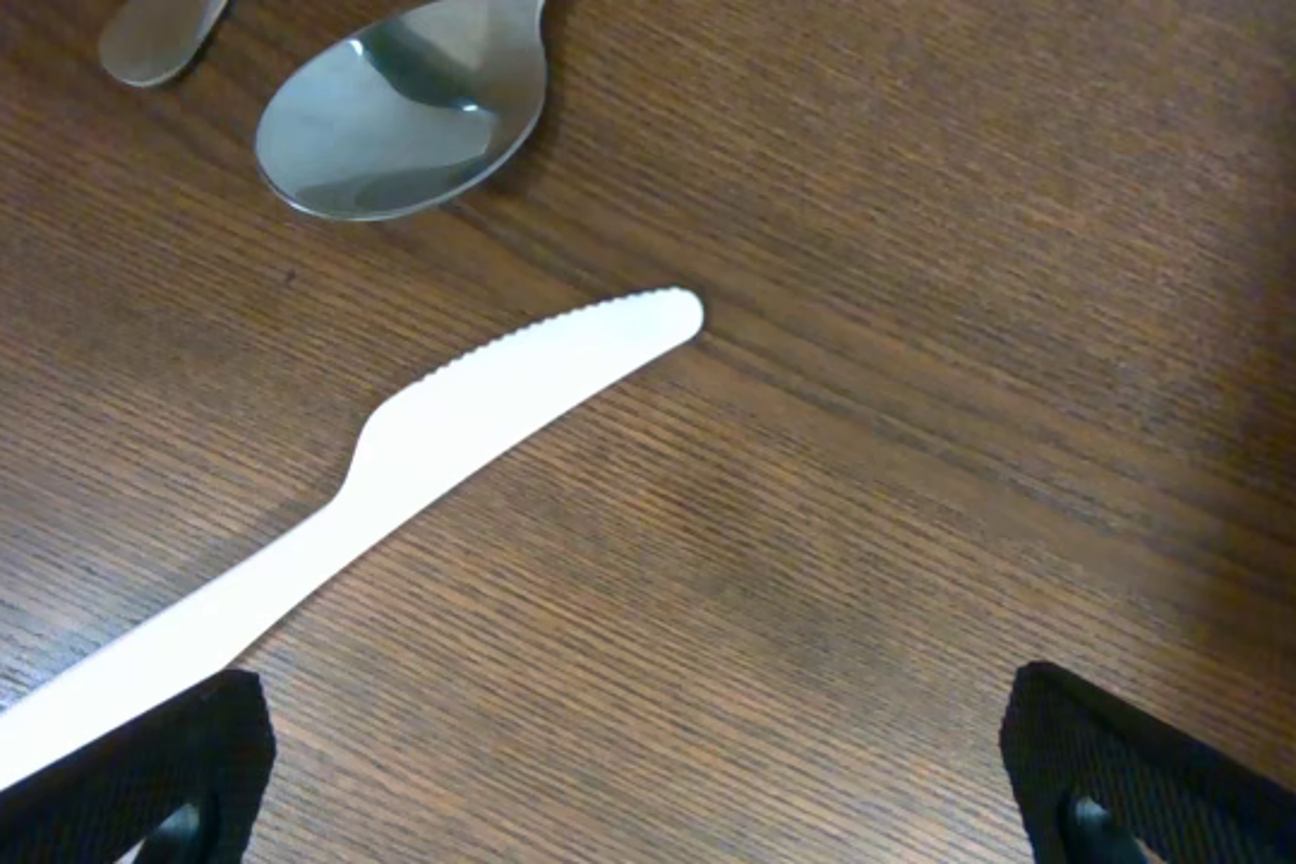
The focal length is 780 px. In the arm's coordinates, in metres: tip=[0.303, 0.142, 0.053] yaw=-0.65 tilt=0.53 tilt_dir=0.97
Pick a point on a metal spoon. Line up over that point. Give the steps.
Metal spoon: at (404, 116)
Where the gripper would land: (647, 621)
Error right in the picture ≈ -0.048 m
Error up in the picture ≈ 0.098 m
Picture right, in the arm's axes = (cos(yaw), sin(yaw)) = (cos(-0.65), sin(-0.65)) = (0.796, -0.605)
Picture up, in the arm's axes = (-sin(yaw), cos(yaw)) = (0.605, 0.796)
Move = error right · picture right + error up · picture up = -0.048 · (0.796, -0.605) + 0.098 · (0.605, 0.796) = (0.021, 0.107) m
New position = tip + move = (0.303, 0.142) + (0.021, 0.107) = (0.324, 0.249) m
Length of the move = √(0.021² + 0.107²) = 0.109 m
Lined up already (within 0.02 m)? 0.109 ≥ 0.02, so no
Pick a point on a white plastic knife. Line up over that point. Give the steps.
White plastic knife: at (483, 404)
Where the gripper would land: (647, 621)
Error right in the picture ≈ -0.034 m
Error up in the picture ≈ 0.043 m
Picture right, in the arm's axes = (cos(yaw), sin(yaw)) = (cos(-0.65), sin(-0.65)) = (0.796, -0.605)
Picture up, in the arm's axes = (-sin(yaw), cos(yaw)) = (0.605, 0.796)
Move = error right · picture right + error up · picture up = -0.034 · (0.796, -0.605) + 0.043 · (0.605, 0.796) = (-0.001, 0.055) m
New position = tip + move = (0.303, 0.142) + (-0.001, 0.055) = (0.302, 0.197) m
Length of the move = √((-0.001)² + 0.055²) = 0.055 m
Lined up already (within 0.02 m)? 0.055 ≥ 0.02, so no
